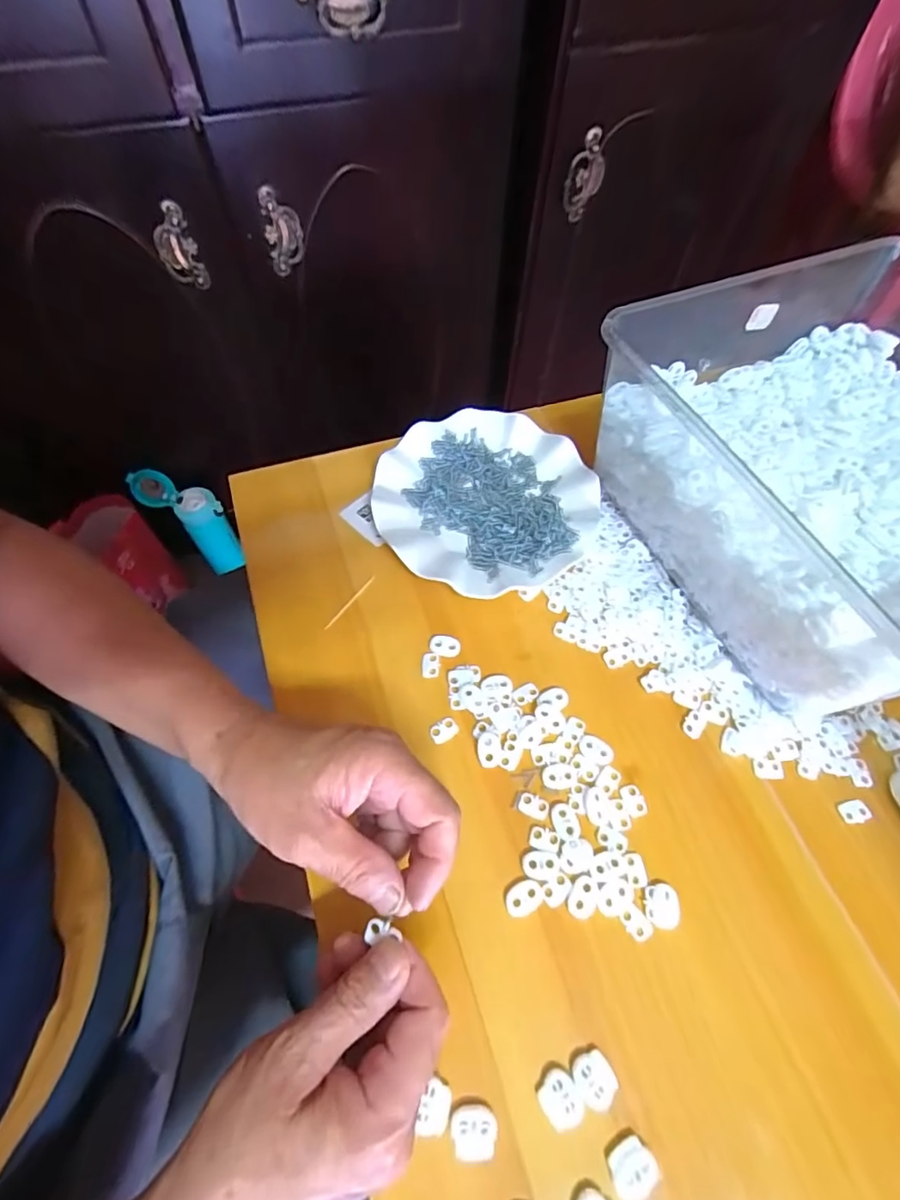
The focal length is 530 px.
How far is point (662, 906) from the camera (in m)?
0.312
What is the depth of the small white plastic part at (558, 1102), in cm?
27.1
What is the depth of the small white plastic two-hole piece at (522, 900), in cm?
31.4
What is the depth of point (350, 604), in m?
0.408
